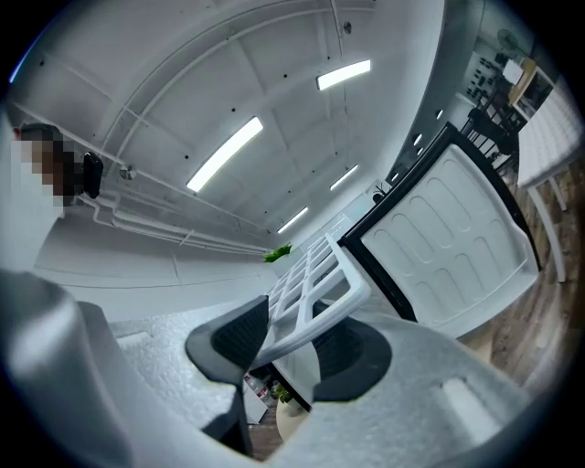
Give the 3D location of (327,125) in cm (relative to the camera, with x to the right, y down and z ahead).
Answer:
(94.4, -271.4, 296.7)

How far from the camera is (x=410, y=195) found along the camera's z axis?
260 mm

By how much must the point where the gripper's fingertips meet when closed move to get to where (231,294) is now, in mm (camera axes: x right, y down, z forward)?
(-1232, 1278, 2505)

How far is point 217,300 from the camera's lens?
86.88 inches

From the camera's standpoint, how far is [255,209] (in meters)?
4.05

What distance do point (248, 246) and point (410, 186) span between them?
3.59 metres

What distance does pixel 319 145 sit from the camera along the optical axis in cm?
345.3

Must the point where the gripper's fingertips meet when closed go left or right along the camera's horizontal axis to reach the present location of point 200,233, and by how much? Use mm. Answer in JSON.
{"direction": "left", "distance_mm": 1546}

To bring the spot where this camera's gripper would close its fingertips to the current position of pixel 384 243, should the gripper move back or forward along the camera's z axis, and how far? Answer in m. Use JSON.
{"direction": "forward", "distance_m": 0.211}

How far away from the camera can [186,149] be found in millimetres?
1695

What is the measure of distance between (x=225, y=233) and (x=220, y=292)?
152.7 centimetres

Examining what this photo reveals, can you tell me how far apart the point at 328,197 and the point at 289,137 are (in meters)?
2.99

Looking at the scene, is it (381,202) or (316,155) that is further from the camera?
(316,155)

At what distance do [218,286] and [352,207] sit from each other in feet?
15.97

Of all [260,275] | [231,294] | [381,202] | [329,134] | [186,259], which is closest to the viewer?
[381,202]

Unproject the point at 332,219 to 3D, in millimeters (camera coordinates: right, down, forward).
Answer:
(1533, -428, 4974)

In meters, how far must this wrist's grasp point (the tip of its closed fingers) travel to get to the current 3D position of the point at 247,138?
1.85

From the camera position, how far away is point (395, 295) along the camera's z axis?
30.8cm

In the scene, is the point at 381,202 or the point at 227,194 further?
the point at 227,194

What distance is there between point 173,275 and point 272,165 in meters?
3.06

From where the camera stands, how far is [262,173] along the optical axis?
3149 mm

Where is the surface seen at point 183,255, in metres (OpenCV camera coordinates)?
(-2.028, 0.455, 2.194)

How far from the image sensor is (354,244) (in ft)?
1.21

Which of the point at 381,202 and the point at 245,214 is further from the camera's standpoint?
the point at 245,214

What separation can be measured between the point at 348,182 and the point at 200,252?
212.82 inches

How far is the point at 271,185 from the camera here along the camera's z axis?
3.66m

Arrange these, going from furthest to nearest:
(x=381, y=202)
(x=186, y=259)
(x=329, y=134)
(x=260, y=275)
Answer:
(x=260, y=275)
(x=329, y=134)
(x=186, y=259)
(x=381, y=202)
